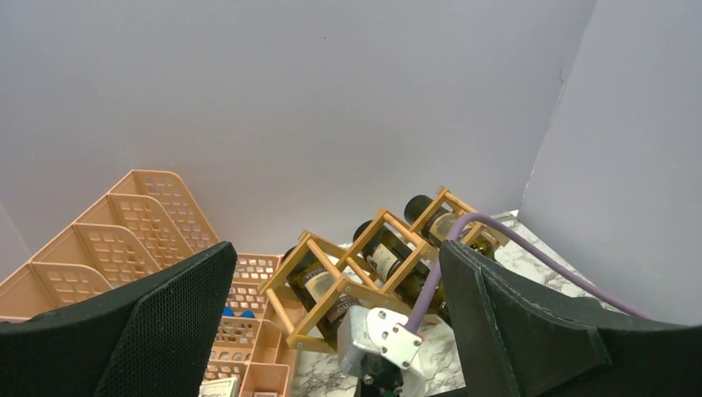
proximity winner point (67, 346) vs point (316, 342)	point (67, 346)
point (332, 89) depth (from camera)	697 millimeters
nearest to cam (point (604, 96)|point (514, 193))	point (604, 96)
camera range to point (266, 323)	610 millimeters
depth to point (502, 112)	879 millimeters
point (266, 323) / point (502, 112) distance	721 millimeters
